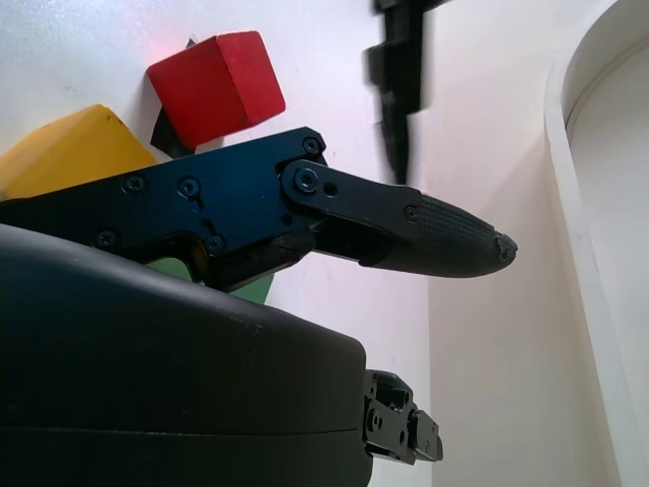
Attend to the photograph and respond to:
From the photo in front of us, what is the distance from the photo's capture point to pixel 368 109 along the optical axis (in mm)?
548

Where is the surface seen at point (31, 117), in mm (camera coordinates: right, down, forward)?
(-120, -51, 157)

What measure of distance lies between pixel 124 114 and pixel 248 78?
0.213 ft

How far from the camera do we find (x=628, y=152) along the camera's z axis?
2.847 ft

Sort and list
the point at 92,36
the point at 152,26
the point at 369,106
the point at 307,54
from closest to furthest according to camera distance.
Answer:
the point at 92,36 < the point at 152,26 < the point at 307,54 < the point at 369,106

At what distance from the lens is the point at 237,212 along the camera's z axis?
8.5 cm

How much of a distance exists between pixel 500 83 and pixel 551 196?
1.094 feet

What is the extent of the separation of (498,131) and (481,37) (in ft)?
1.01

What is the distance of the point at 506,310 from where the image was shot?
0.75 m

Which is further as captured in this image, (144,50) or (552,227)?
(552,227)

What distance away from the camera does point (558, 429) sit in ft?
2.14

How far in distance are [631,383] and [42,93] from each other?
87.1cm

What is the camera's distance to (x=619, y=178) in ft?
2.79

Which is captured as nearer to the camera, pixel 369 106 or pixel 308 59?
pixel 308 59

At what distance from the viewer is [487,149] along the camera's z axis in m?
0.91

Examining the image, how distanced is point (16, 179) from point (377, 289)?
41.2 cm

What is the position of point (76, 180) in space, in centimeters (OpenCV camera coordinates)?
(-8.1, -2.0, 12.4)

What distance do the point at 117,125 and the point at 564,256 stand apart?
78.5cm

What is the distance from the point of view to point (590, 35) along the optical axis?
87.5 cm

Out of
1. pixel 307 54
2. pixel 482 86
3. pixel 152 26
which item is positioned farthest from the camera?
pixel 482 86

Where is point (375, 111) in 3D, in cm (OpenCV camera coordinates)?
(6.2, -19.3, 57.5)

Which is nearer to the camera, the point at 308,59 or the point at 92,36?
the point at 92,36

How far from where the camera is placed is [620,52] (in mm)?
956
